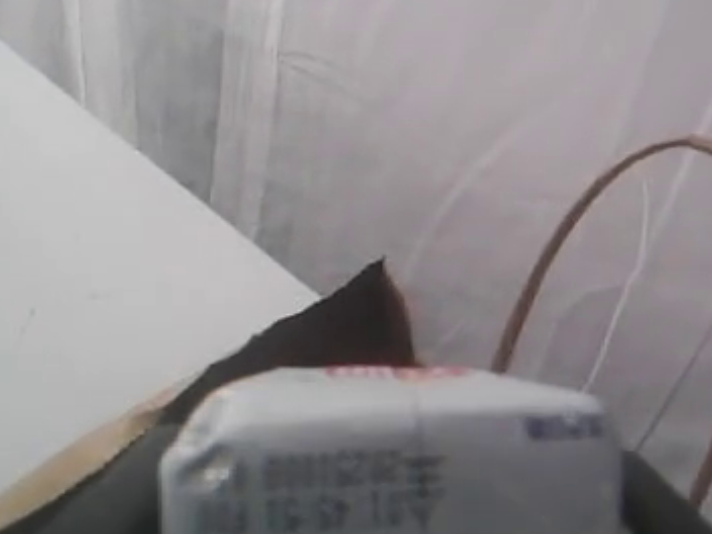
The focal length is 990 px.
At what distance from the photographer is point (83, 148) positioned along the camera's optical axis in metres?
0.73

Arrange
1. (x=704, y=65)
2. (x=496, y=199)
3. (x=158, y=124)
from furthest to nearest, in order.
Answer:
1. (x=158, y=124)
2. (x=496, y=199)
3. (x=704, y=65)

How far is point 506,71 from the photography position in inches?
23.50

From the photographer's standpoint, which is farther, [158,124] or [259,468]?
[158,124]

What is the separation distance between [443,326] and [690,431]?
186 millimetres

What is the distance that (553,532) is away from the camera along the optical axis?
91 mm

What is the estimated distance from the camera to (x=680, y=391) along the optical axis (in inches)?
23.48

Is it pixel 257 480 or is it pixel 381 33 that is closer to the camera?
pixel 257 480

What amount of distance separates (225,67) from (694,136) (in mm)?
391

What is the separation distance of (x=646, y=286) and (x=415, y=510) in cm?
52.3

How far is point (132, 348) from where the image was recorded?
585 mm

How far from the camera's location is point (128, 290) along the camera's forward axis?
0.62m

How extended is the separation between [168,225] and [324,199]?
0.13 m

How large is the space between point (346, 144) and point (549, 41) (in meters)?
0.19

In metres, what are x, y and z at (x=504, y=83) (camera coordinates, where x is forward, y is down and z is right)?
(0.601, -0.112, 0.090)

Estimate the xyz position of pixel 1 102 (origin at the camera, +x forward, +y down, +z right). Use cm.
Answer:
(75.5, -12.3, -26.4)

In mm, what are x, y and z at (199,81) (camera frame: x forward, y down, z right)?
(814, -151, -127)

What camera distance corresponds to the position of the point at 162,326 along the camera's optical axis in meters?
0.60

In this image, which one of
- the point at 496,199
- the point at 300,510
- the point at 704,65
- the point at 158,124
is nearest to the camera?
the point at 300,510

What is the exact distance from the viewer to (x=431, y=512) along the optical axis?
0.09 m

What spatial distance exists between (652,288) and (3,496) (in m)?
0.37

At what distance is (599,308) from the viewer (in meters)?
0.61

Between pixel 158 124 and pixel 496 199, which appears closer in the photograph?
pixel 496 199
